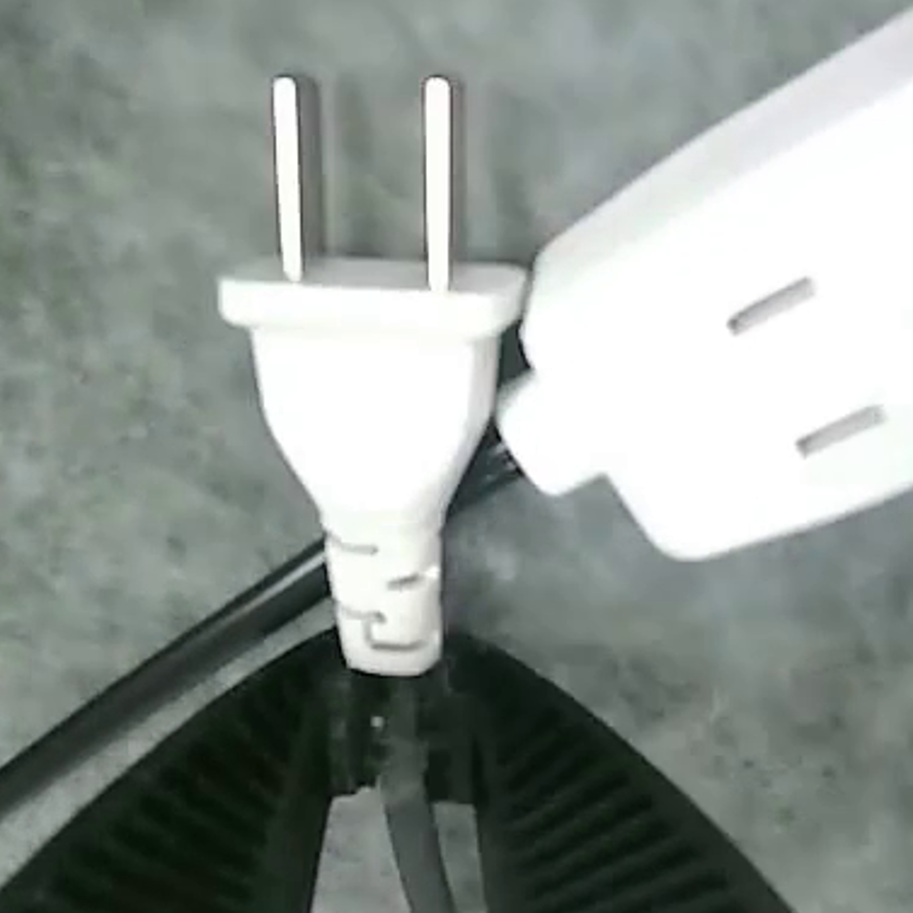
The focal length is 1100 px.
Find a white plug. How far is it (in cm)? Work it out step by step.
Pixel: (374, 349)
Edges: (252, 339), (493, 395)
Apparent span = √((493 - 252)² + (395 - 339)²) = 247 px
Real span ≈ 2.1 cm
Distance from the camera = focal length · real span / apparent span = 1100 · 2.1 / 247 = 9.4 cm
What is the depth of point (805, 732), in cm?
13.3
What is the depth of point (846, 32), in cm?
9.6
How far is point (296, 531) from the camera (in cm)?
12.3
